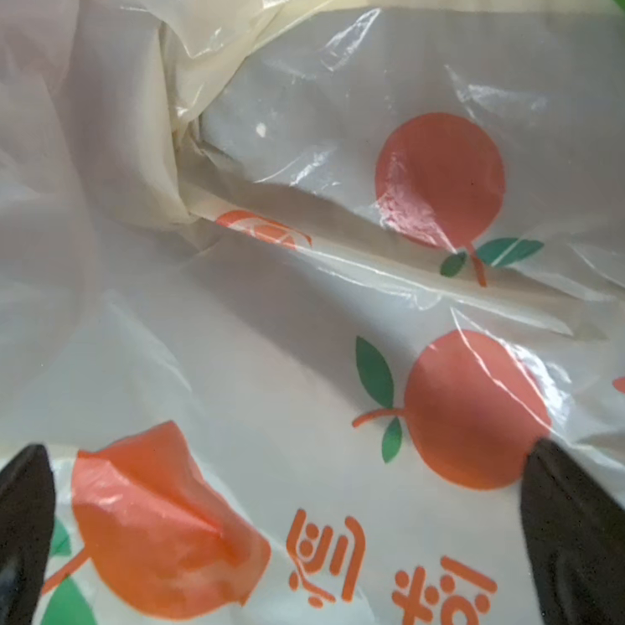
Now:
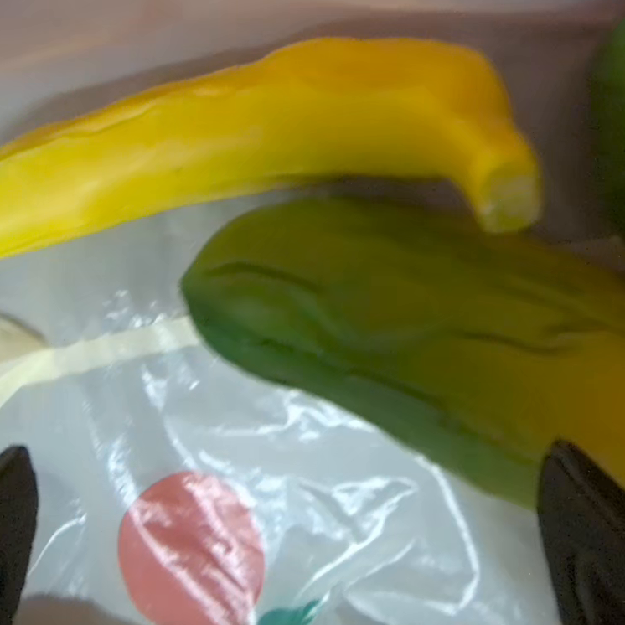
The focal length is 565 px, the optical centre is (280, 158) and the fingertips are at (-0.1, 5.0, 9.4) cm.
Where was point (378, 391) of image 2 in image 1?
out of view
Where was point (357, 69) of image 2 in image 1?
out of view
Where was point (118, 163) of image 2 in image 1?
out of view
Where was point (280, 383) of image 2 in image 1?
out of view
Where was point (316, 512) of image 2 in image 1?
[566, 170]
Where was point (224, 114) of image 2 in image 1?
out of view
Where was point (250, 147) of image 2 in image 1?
out of view
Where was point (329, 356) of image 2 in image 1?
out of view
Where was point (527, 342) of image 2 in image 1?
out of view
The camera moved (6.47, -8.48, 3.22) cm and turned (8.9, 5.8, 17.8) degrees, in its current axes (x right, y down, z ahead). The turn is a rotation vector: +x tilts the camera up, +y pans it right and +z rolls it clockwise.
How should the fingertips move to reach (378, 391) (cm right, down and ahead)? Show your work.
Same point in image 1: out of view, so can't triangulate
Depth by eye ≈ 11.4 cm
Right of the camera ≈ 2.0 cm
Down from the camera ≈ 4.4 cm
From the fingertips = (right, down, depth) − fingertips = (2.0, 4.4, 11.4) − (-0.1, 5.0, 9.4) = (2.1, -0.6, 2.0) cm
Between the fingers? no
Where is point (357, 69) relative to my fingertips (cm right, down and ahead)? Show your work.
Same point in image 1: out of view, so can't triangulate
Depth by eye ≈ 12.7 cm
Right of the camera = (x − centre x) × depth ÷ focal length = (357 − 280) × 12.7 ÷ 565 = 1.7 cm
Down from the camera = (y − centre y) × depth ÷ focal length = (69 − 158) × 12.7 ÷ 565 = -2.0 cm
From the fingertips = (right, down, depth) − fingertips = (1.7, -2.0, 12.7) − (-0.1, 5.0, 9.4) = (1.8, -7.0, 3.3) cm
Between the fingers? no
